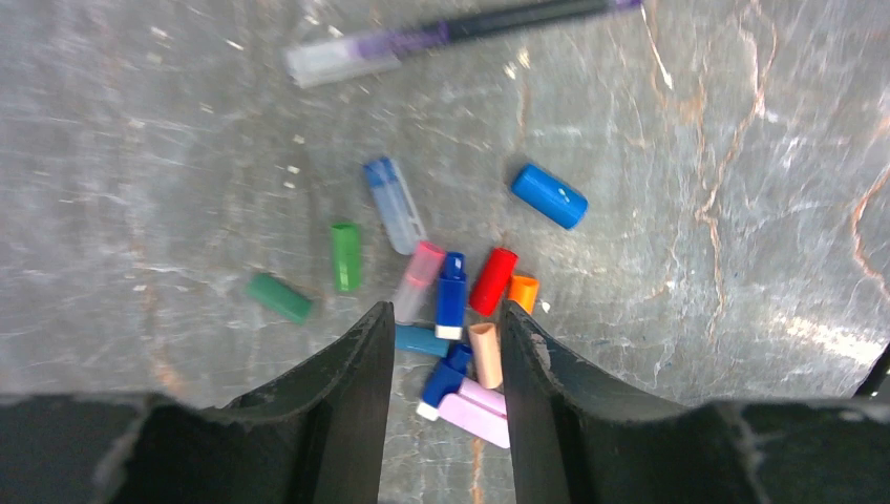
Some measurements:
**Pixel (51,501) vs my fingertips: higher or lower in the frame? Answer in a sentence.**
Pixel (51,501) is lower in the frame.

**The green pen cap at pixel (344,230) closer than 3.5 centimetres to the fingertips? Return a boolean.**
false

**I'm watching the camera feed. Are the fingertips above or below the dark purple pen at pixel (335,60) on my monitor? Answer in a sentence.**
The fingertips appear below the dark purple pen at pixel (335,60) in the picture.

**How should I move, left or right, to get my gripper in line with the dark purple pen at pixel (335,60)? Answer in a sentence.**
The side of the gripper that the dark purple pen at pixel (335,60) is on is the left.

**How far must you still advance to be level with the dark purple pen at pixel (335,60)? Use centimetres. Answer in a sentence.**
Moving straight along its axis, the tool tip reaches the level of the dark purple pen at pixel (335,60) after 9.6 centimetres.

